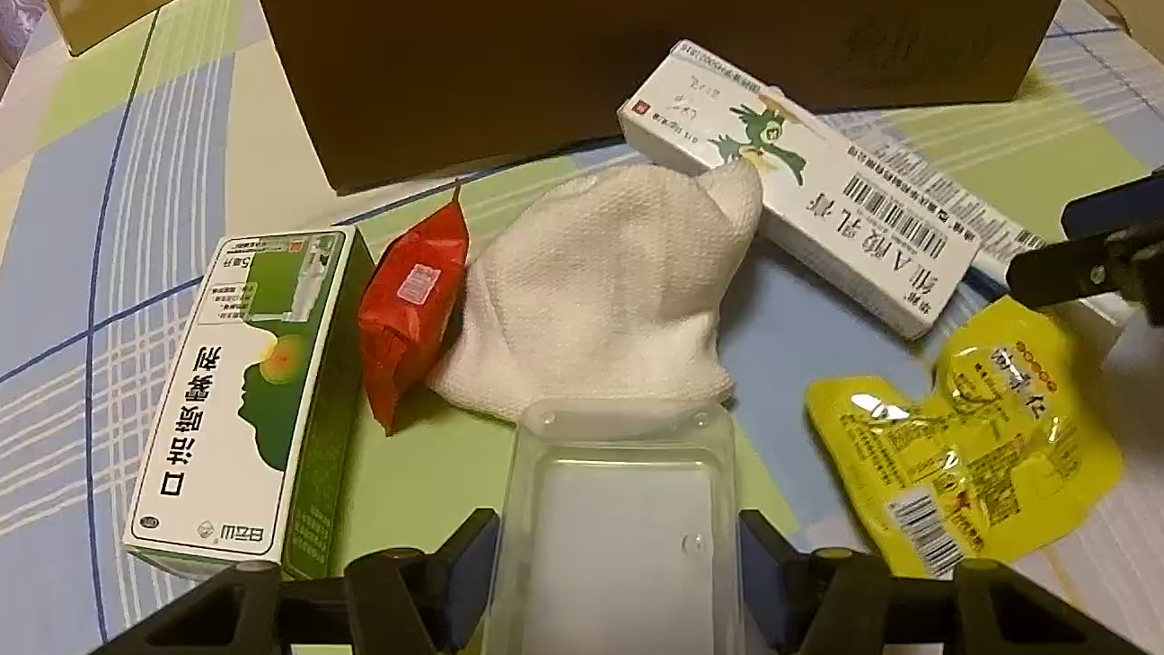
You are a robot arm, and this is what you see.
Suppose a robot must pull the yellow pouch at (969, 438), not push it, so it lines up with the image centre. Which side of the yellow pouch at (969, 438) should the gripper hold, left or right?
left
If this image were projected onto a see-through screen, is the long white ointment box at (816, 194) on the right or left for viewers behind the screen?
left
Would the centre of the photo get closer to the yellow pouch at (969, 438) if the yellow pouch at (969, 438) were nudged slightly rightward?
no
